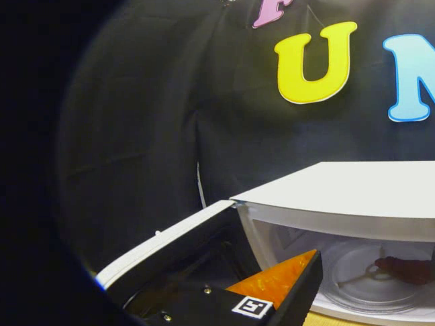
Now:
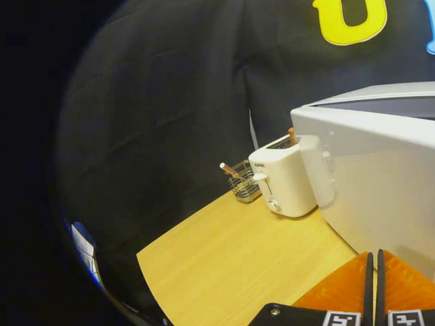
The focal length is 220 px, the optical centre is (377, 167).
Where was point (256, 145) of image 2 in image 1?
[203, 202]
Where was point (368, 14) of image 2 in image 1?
[330, 67]
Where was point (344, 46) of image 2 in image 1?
[299, 105]
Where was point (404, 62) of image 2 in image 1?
[362, 130]
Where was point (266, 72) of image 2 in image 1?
[217, 122]
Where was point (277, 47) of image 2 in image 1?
[232, 96]
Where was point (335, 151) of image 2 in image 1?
hidden
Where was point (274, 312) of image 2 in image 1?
on the gripper
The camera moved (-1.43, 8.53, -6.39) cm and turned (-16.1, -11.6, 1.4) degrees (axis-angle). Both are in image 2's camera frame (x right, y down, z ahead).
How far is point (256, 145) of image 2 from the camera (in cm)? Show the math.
In image 1: (203, 202)
Lens distortion: too large to triangulate
Depth by eye ≈ 98.3 cm
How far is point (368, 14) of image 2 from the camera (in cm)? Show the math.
In image 1: (330, 67)
Lens distortion: too large to triangulate
Depth by eye ≈ 56.5 cm
